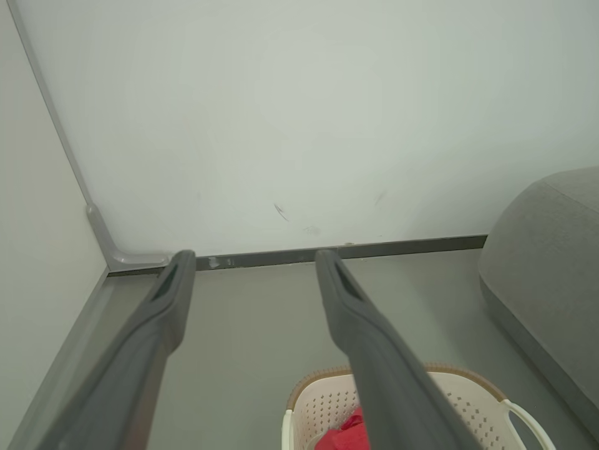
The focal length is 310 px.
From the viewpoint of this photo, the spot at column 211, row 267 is 0.908 m away.
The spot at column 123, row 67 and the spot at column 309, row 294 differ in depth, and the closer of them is the spot at column 123, row 67.
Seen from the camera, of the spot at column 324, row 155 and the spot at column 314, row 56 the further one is the spot at column 324, row 155.
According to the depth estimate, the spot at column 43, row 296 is 0.545 m from the camera.
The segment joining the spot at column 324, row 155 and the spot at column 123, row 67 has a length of 0.502 m.
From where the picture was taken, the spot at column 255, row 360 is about 0.657 m away.
